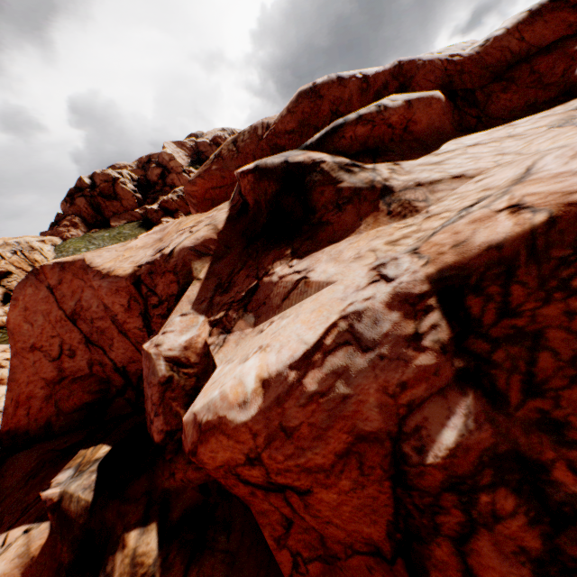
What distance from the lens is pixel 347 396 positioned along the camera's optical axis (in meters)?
5.50

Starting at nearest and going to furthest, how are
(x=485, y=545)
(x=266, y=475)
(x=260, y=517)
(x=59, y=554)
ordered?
(x=485, y=545) → (x=266, y=475) → (x=260, y=517) → (x=59, y=554)

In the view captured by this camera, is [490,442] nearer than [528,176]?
Yes

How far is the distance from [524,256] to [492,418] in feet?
9.50

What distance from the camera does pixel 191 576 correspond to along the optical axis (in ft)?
26.1

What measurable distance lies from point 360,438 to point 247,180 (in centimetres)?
1298

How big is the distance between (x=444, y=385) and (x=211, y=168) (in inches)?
886

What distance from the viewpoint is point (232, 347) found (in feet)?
34.4

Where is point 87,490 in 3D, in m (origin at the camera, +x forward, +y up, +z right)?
(10.20, -7.15, -7.12)

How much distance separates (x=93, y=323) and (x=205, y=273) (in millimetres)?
10203

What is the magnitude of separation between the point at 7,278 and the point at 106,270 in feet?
132

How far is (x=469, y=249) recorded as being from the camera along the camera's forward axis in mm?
5934

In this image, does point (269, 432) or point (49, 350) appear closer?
point (269, 432)

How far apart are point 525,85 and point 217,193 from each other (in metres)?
19.4

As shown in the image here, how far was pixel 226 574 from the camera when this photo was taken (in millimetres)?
7902

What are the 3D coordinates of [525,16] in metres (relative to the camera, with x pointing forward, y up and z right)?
(14.63, 13.79, 12.00)

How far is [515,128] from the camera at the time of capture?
11664 millimetres

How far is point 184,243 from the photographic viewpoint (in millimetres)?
15000

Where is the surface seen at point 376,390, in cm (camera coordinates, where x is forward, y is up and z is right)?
(543, -193, 166)

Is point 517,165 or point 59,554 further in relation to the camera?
point 59,554

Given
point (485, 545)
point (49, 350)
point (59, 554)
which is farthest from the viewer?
point (49, 350)

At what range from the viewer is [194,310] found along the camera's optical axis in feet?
40.8

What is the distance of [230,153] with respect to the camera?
22328 mm
